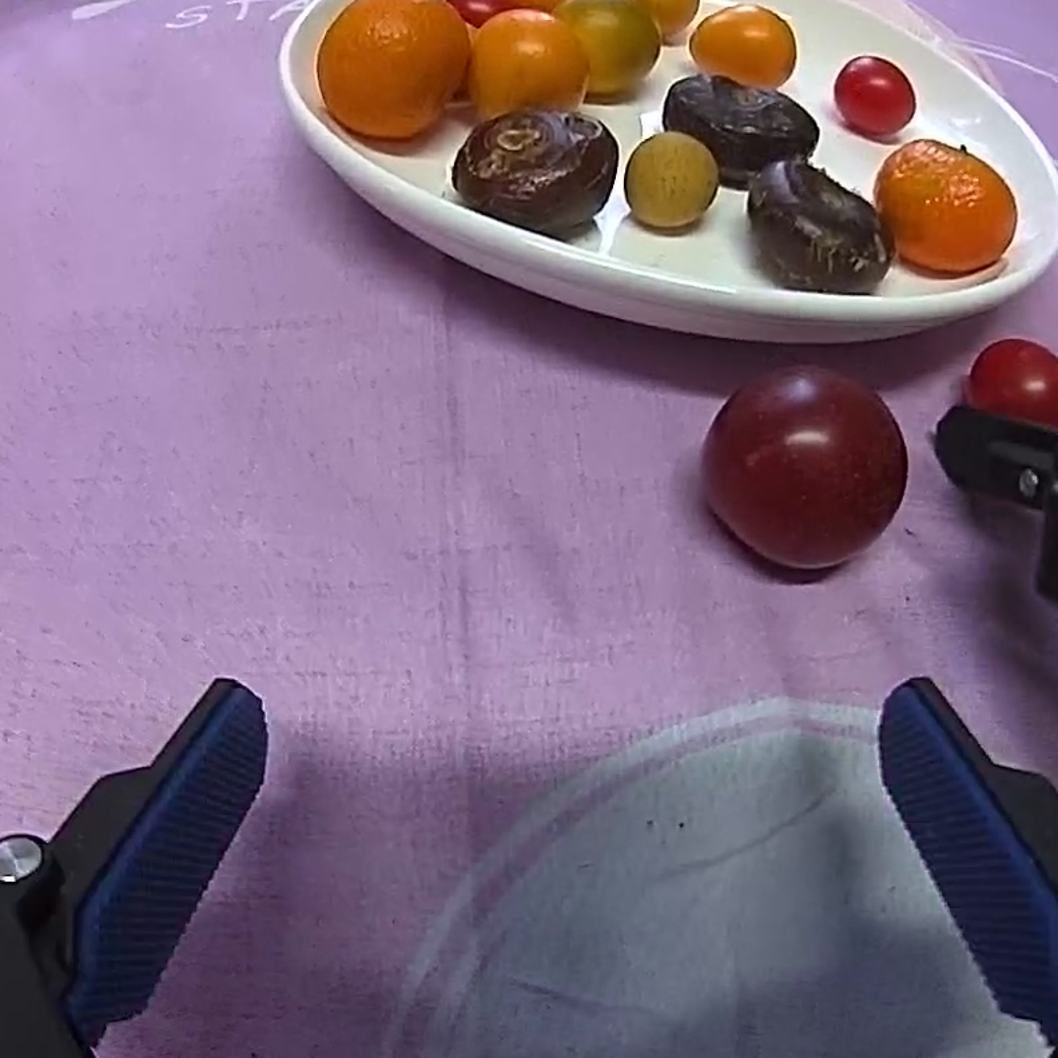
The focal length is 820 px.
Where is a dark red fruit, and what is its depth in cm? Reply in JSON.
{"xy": [800, 461], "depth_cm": 14.2}
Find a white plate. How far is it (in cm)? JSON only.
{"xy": [727, 291], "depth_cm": 15.8}
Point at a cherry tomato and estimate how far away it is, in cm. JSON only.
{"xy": [1017, 377], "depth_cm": 17.8}
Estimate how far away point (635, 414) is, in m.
0.182
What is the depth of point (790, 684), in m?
0.147
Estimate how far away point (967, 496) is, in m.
0.181
